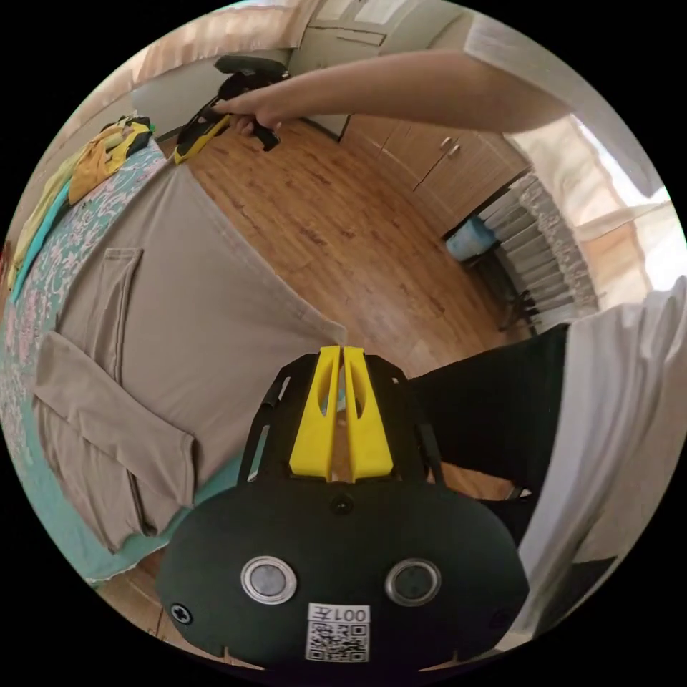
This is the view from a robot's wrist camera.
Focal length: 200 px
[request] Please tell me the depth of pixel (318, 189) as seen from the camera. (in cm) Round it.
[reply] The depth is 109 cm.
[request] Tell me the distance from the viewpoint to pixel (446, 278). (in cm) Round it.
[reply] Maybe 133 cm.
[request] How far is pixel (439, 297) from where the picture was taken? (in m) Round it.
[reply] Its depth is about 1.28 m.
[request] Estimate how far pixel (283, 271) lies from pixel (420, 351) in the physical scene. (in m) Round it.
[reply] That's roughly 0.92 m.
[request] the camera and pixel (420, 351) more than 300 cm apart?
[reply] No
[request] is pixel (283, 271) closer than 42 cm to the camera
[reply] No
